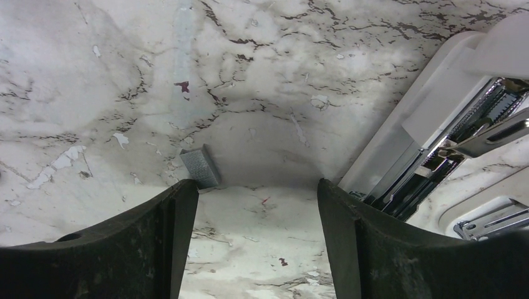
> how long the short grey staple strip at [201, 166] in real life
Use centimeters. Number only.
2.4
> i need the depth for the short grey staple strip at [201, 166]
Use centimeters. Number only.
14.4
